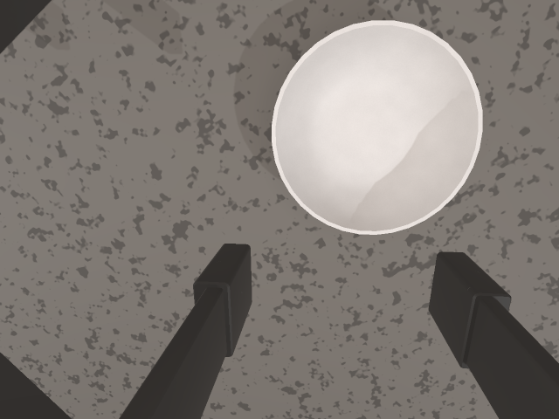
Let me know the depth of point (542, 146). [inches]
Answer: 9.3
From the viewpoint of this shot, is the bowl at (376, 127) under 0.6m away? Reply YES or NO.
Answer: YES.
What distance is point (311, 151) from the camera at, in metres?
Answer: 0.258
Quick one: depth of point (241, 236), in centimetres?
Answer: 30.0
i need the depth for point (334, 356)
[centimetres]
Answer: 32.2
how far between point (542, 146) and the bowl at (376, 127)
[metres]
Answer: 0.138
